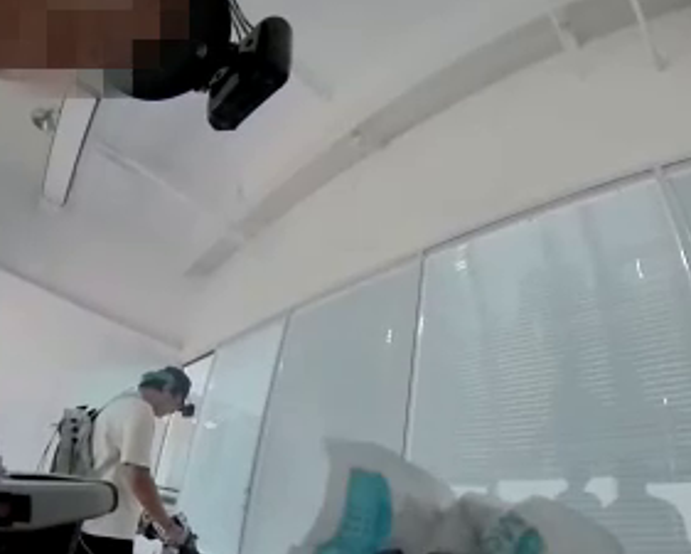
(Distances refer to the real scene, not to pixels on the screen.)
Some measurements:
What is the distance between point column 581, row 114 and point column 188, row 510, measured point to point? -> 11.5 feet
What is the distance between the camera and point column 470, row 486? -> 3.4 feet
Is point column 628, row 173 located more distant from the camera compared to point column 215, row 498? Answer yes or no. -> no
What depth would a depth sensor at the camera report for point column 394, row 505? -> 0.3 feet
